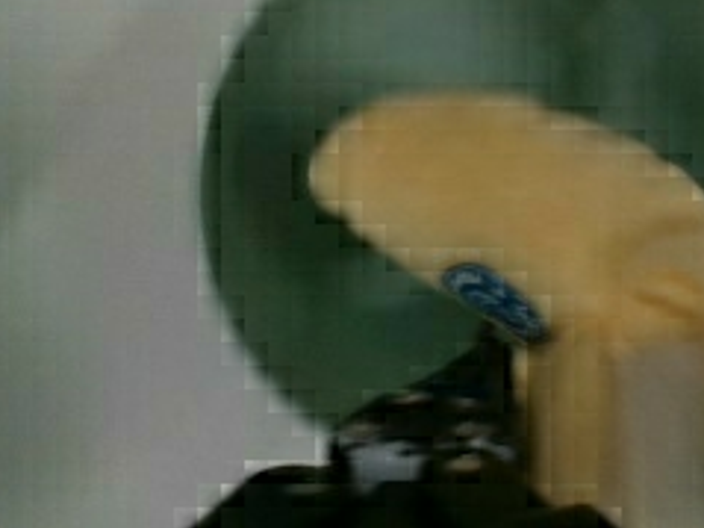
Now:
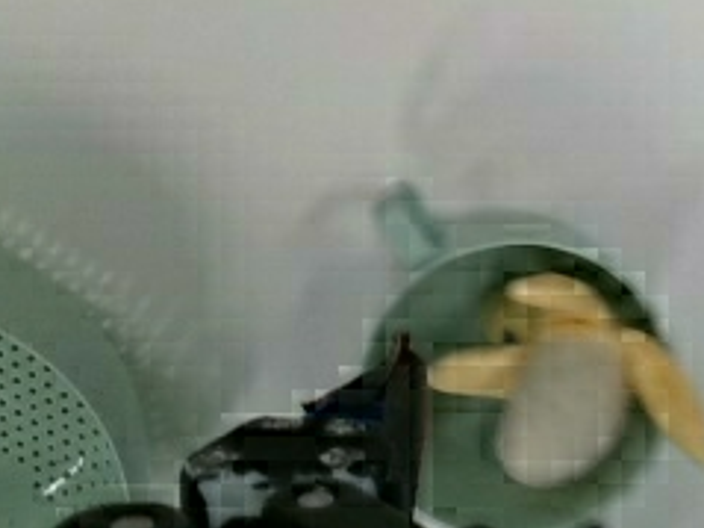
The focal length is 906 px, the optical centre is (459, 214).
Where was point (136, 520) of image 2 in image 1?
on the gripper
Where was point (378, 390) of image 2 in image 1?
on the gripper
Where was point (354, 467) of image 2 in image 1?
on the gripper
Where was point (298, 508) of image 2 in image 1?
on the gripper
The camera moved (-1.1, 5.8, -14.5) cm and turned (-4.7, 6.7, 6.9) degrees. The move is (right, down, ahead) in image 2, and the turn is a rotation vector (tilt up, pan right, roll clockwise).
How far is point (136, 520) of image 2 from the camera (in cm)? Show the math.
In image 1: it moves with the camera, so can't triangulate
Depth ~ 9.4 cm
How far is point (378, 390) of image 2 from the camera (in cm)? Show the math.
In image 1: it moves with the camera, so can't triangulate
Depth ~ 13.6 cm
